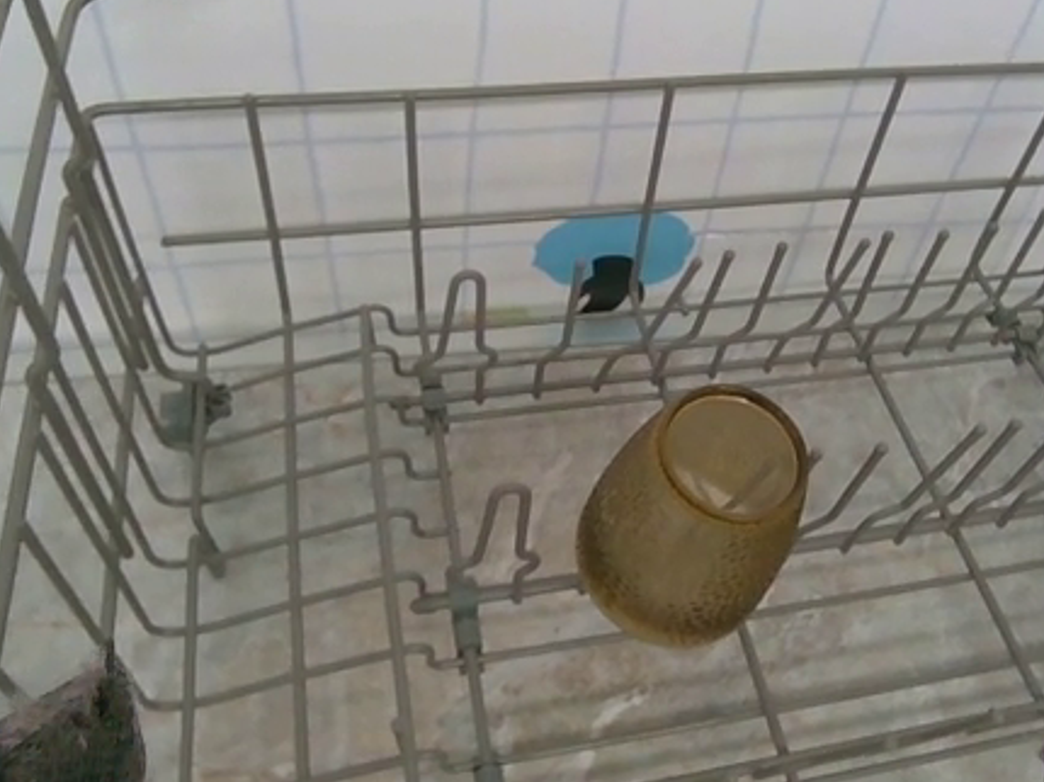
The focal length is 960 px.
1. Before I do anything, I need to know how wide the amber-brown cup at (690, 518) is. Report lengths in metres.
0.064 metres
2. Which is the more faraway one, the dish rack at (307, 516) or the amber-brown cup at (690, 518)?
The dish rack
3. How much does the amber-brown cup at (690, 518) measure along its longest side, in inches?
3.7 inches
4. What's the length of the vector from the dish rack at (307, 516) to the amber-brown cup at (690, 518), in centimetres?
21.4 centimetres
